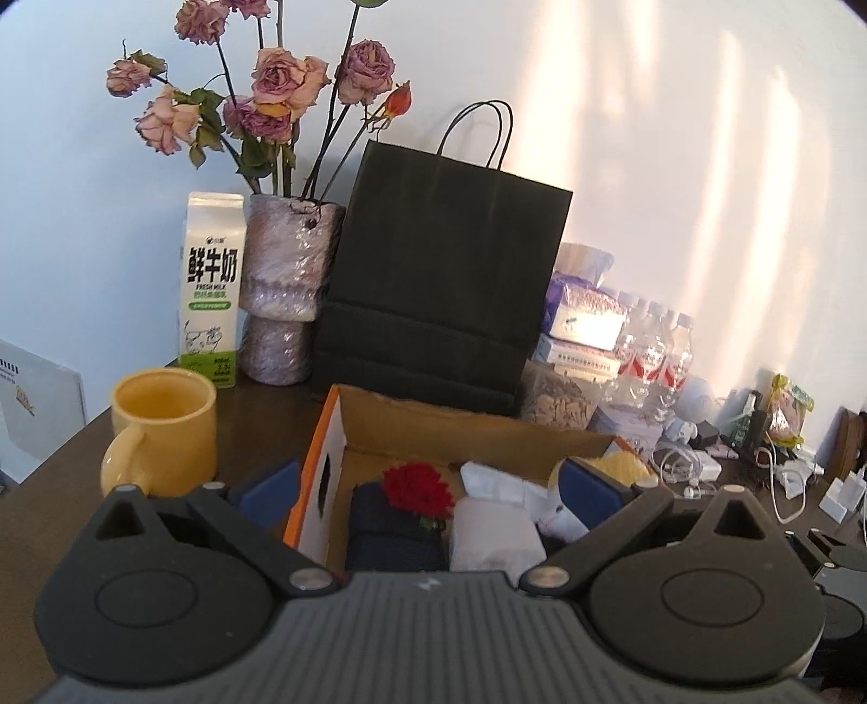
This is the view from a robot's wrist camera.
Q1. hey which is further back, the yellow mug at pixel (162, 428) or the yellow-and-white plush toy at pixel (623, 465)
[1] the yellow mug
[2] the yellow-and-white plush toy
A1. [2] the yellow-and-white plush toy

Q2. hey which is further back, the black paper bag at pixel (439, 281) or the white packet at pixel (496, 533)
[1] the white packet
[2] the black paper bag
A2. [2] the black paper bag

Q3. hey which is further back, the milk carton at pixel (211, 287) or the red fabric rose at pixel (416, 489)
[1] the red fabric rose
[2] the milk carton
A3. [2] the milk carton

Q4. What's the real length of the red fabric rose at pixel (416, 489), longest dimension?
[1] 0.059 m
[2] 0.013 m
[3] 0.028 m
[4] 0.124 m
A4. [1] 0.059 m

